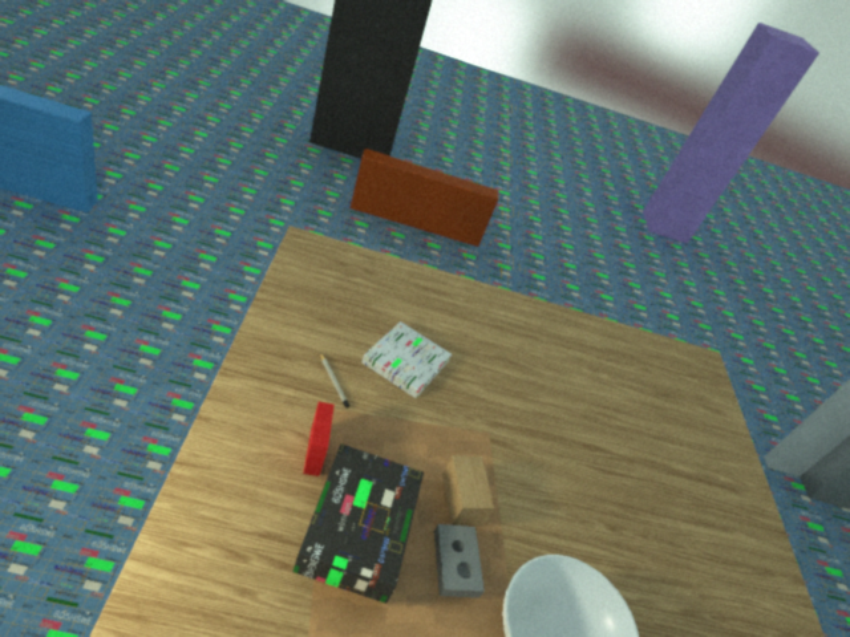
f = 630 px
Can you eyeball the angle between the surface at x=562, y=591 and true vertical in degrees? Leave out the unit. 50
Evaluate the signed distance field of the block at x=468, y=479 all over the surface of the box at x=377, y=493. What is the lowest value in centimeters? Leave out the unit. 5.3
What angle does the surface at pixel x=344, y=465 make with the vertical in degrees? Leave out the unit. 90
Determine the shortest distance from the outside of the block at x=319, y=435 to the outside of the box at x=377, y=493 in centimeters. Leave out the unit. 1.4
